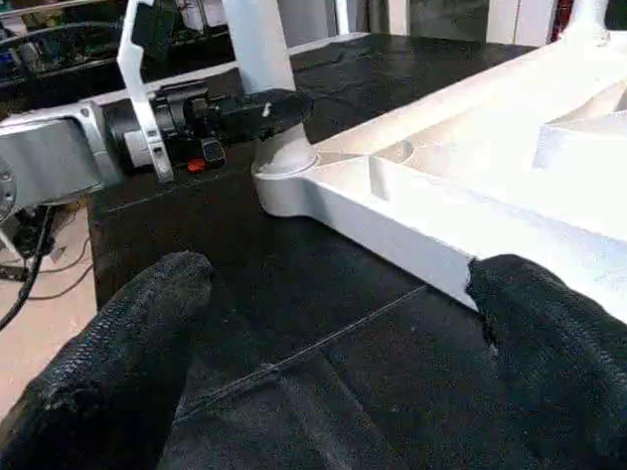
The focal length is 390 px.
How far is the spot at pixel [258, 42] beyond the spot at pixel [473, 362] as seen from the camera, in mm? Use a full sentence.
Taking the spot at pixel [473, 362] as the reference, the spot at pixel [258, 42] is farther away by 93 mm.
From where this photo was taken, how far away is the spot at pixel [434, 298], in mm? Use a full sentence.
The estimated depth of the spot at pixel [434, 298] from the camera is 246 mm.
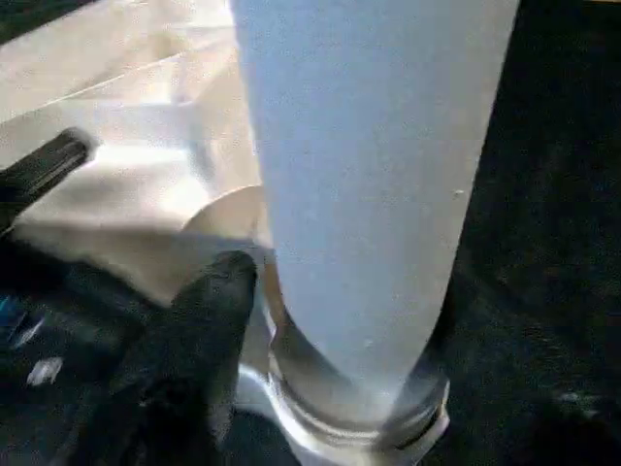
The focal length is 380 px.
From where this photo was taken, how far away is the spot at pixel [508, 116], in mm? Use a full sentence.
The estimated depth of the spot at pixel [508, 116] from the camera is 333 mm.
